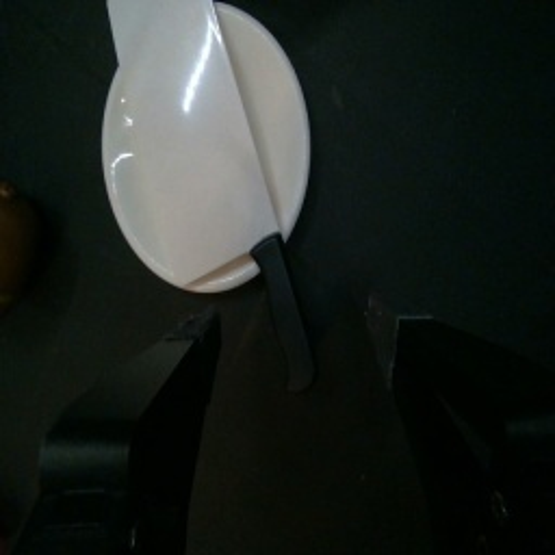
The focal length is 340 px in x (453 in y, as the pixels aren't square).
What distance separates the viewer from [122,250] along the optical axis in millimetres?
190

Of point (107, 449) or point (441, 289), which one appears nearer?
point (107, 449)

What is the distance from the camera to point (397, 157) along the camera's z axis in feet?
0.566

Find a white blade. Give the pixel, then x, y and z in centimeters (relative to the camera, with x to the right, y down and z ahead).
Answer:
[191,98], at (-4.3, -6.6, 16.8)

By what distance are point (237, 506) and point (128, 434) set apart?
144mm

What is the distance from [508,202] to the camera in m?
0.168

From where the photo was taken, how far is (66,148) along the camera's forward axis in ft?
0.625

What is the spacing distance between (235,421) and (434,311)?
116mm

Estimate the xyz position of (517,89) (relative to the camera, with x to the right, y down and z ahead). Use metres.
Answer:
(0.116, -0.068, 0.165)

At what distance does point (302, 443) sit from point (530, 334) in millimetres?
125

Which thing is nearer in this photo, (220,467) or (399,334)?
(399,334)

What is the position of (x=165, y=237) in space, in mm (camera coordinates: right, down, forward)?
(-58, -15, 173)

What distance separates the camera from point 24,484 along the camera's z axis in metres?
0.206

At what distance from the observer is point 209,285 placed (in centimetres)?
17.3

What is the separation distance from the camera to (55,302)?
7.75 inches

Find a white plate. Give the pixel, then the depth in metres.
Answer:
[142,217], 0.174 metres

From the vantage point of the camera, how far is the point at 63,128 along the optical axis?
0.190 metres

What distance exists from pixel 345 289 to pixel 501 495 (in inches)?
4.46

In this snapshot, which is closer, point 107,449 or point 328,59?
point 107,449
